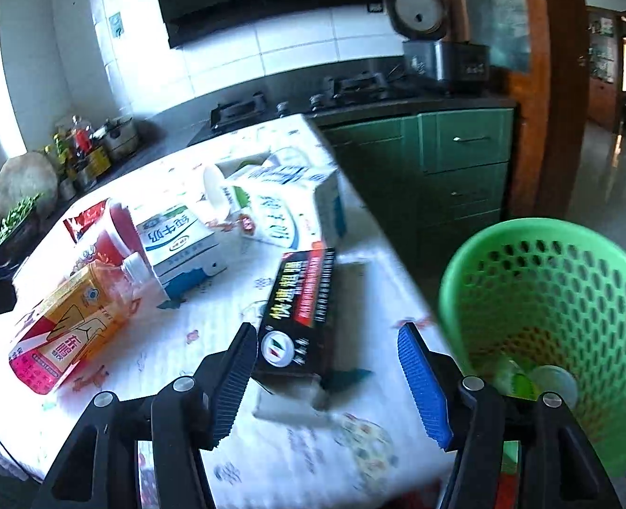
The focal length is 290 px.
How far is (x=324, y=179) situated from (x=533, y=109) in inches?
38.57

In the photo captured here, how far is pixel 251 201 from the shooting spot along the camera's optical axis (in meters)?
0.256

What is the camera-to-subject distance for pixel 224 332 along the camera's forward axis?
8.14 inches

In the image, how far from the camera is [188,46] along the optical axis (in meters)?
0.926

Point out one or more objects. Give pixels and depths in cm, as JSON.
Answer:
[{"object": "green perforated basket", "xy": [562, 311], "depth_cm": 26.7}, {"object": "black flat box", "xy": [302, 306], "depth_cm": 18.4}]

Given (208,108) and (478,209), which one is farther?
(208,108)

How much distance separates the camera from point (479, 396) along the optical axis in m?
0.065

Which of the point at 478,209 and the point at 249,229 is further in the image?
the point at 478,209

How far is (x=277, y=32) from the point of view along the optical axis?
957mm

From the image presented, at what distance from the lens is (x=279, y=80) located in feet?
3.594

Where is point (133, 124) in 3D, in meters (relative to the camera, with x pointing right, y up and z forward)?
(-0.802, 0.573, 1.016)

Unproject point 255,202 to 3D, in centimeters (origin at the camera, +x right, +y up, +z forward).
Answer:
(-5.2, 4.6, 25.5)

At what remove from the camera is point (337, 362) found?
0.560 ft

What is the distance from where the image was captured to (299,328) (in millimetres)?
172

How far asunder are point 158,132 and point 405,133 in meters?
1.077

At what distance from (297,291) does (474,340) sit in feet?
0.885

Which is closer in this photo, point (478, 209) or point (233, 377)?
point (233, 377)

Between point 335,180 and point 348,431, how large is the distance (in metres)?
0.184
